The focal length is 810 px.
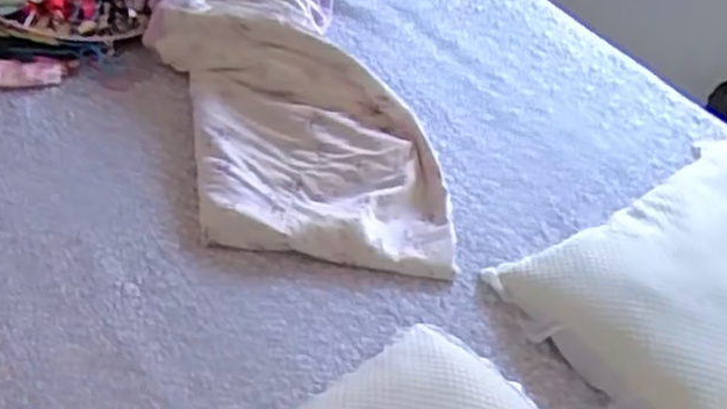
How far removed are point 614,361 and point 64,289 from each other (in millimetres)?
840

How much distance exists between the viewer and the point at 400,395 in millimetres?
1087

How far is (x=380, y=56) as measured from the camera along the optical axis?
1716 mm

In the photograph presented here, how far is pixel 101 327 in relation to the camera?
1175 mm

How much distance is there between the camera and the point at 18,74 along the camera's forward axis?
57.64 inches

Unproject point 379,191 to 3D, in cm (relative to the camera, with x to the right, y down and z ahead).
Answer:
(2.5, -2.1, 138.7)

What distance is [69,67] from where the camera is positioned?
151.1cm

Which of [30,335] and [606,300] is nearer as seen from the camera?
[30,335]

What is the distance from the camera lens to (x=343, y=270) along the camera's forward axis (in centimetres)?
132.7

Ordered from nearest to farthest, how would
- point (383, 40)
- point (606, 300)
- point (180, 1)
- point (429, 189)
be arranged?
1. point (606, 300)
2. point (429, 189)
3. point (180, 1)
4. point (383, 40)

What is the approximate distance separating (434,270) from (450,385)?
0.920ft

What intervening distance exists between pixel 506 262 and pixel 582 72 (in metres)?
0.587

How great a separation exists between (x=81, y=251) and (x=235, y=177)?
282mm

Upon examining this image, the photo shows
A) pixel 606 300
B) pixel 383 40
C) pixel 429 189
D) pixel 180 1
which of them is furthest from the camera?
pixel 383 40

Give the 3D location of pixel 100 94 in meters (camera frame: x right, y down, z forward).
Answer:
(-0.492, -0.205, 1.501)

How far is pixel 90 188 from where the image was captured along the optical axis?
4.452 feet

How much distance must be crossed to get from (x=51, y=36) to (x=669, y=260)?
1.157 metres

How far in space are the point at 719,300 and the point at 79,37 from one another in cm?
119.2

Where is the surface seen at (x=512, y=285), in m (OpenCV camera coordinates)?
(0.238, 0.132, 1.328)

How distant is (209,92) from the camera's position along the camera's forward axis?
1.465 metres

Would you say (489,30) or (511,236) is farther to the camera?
(489,30)

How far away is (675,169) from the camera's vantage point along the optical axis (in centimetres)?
162.9

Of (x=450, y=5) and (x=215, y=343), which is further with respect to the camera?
(x=450, y=5)
